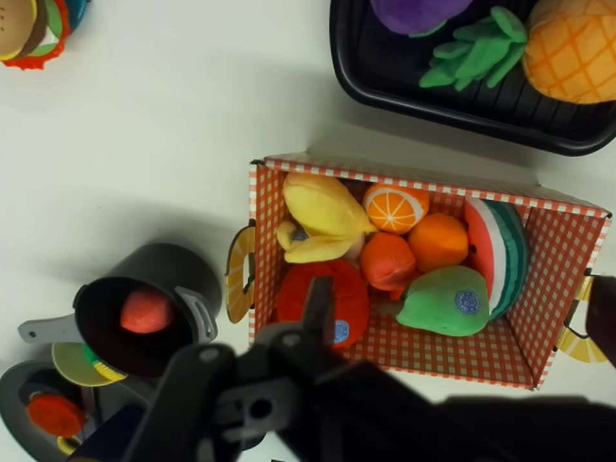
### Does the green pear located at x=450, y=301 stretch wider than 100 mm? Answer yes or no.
No.

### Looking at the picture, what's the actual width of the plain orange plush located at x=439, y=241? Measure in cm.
Approx. 5.1 cm.

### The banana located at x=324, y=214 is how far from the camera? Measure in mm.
Approx. 379 mm.

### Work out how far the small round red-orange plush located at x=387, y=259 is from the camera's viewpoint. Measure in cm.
Approx. 40.1 cm.

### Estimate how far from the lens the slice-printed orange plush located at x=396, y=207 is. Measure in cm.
Approx. 40.0 cm.

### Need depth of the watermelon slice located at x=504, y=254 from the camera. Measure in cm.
Approx. 40.1 cm.

